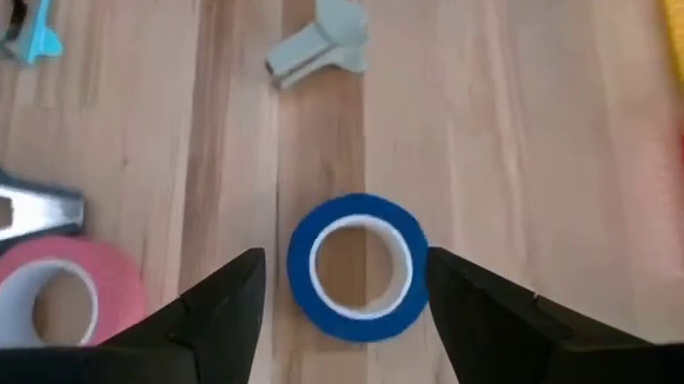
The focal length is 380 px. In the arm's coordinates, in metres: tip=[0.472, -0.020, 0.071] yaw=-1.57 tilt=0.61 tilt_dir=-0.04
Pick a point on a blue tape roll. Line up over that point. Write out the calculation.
Blue tape roll: at (360, 322)
Spot straight below the gripper: (332, 275)
Gap right in the image ≈ 0.010 m
Gap up in the image ≈ -0.020 m
Image right, in the arm's axes = (cos(yaw), sin(yaw)) = (cos(-1.57), sin(-1.57)) = (0.001, -1.000)
Image up, in the arm's axes = (-sin(yaw), cos(yaw)) = (1.000, 0.001)
Move = gap right × image right + gap up × image up = 0.010 × (0.001, -1.000) + (-0.020) × (1.000, 0.001) = (-0.020, -0.010) m
Goal = tip + move = (0.472, -0.020) + (-0.020, -0.010) = (0.452, -0.030) m
Length of the move = √((-0.020)² + (-0.010)²) = 0.022 m
Lined up before the move (within 0.02 m)? 0.022 ≥ 0.02, so no
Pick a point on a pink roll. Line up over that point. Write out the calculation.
Pink roll: at (48, 303)
Spot straight below the gripper: (332, 275)
Gap right in the image ≈ -0.129 m
Gap up in the image ≈ -0.014 m
Image right, in the arm's axes = (cos(yaw), sin(yaw)) = (cos(-1.57), sin(-1.57)) = (0.001, -1.000)
Image up, in the arm's axes = (-sin(yaw), cos(yaw)) = (1.000, 0.001)
Move = gap right × image right + gap up × image up = -0.129 × (0.001, -1.000) + (-0.014) × (1.000, 0.001) = (-0.014, 0.129) m
Goal = tip + move = (0.472, -0.020) + (-0.014, 0.129) = (0.458, 0.109) m
Length of the move = √((-0.014)² + 0.129²) = 0.130 m
Lined up before the move (within 0.02 m)? 0.130 ≥ 0.02, so no
